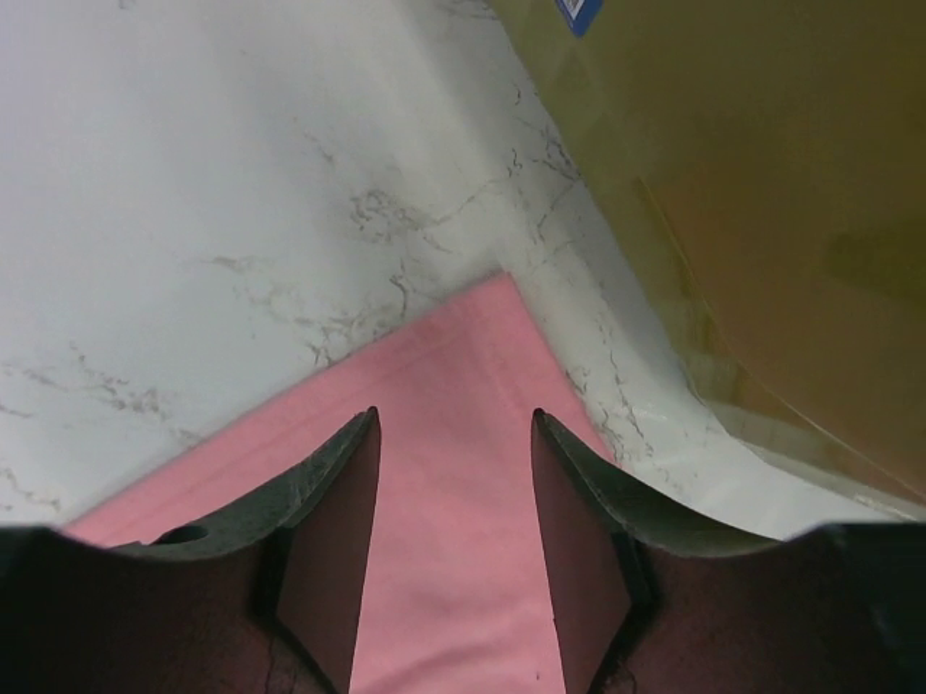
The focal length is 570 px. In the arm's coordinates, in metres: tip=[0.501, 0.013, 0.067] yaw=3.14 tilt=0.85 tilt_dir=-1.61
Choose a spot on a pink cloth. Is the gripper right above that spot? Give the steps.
Pink cloth: at (457, 613)
Spot straight below the gripper: (448, 405)
Error right in the image ≈ 0.003 m
Error up in the image ≈ -0.076 m
Image right, in the arm's axes = (cos(yaw), sin(yaw)) = (cos(3.14), sin(3.14)) = (-1.000, 0.002)
Image up, in the arm's axes = (-sin(yaw), cos(yaw)) = (-0.002, -1.000)
Move = error right · image right + error up · image up = 0.003 · (-1.000, 0.002) + (-0.076) · (-0.002, -1.000) = (-0.003, 0.076) m
New position = tip + move = (0.501, 0.013) + (-0.003, 0.076) = (0.498, 0.089) m
Length of the move = √((-0.003)² + 0.076²) = 0.076 m
Lined up (within 0.02 m)? 0.076 ≥ 0.02, so no
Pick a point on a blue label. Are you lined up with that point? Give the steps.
Blue label: at (580, 25)
Spot straight below the gripper: (448, 405)
Error right in the image ≈ 0.028 m
Error up in the image ≈ 0.090 m
Image right, in the arm's axes = (cos(yaw), sin(yaw)) = (cos(3.14), sin(3.14)) = (-1.000, 0.002)
Image up, in the arm's axes = (-sin(yaw), cos(yaw)) = (-0.002, -1.000)
Move = error right · image right + error up · image up = 0.028 · (-1.000, 0.002) + 0.090 · (-0.002, -1.000) = (-0.028, -0.090) m
New position = tip + move = (0.501, 0.013) + (-0.028, -0.090) = (0.473, -0.077) m
Length of the move = √((-0.028)² + (-0.090)²) = 0.094 m
Lined up (within 0.02 m)? 0.094 ≥ 0.02, so no
